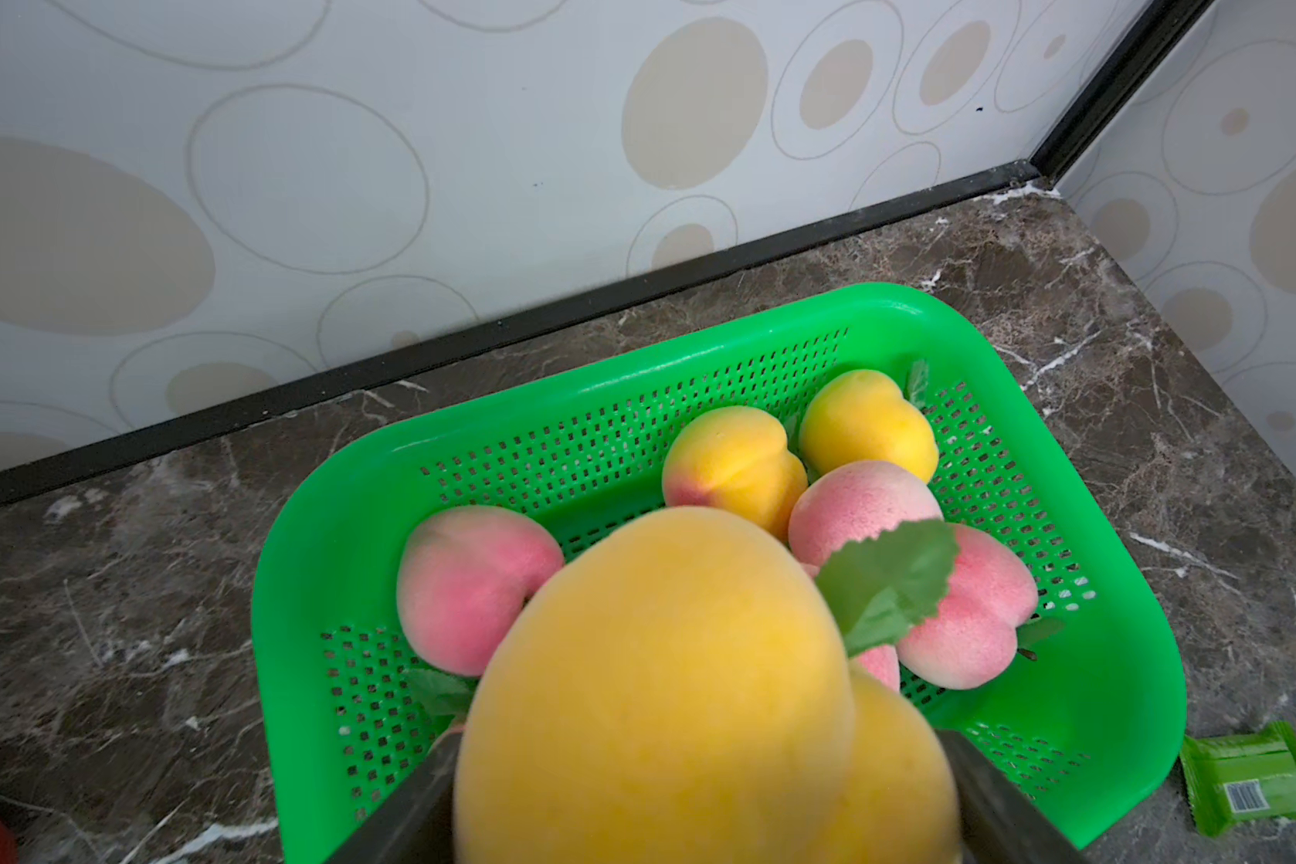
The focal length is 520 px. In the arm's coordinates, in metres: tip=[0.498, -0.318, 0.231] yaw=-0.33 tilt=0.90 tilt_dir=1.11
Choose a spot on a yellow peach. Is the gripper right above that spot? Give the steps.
Yellow peach: at (655, 681)
Spot straight below the gripper: (702, 754)
Error right in the picture ≈ -0.011 m
Error up in the picture ≈ 0.010 m
Picture right, in the arm's axes = (cos(yaw), sin(yaw)) = (cos(-0.33), sin(-0.33)) = (0.946, -0.324)
Picture up, in the arm's axes = (-sin(yaw), cos(yaw)) = (0.324, 0.946)
Move = error right × picture right + error up × picture up = -0.011 × (0.946, -0.324) + 0.010 × (0.324, 0.946) = (-0.007, 0.013) m
New position = tip + move = (0.498, -0.318) + (-0.007, 0.013) = (0.491, -0.305) m
Length of the move = √((-0.007)² + 0.013²) = 0.015 m
Lined up (within 0.02 m)? 0.015 < 0.02, so yes
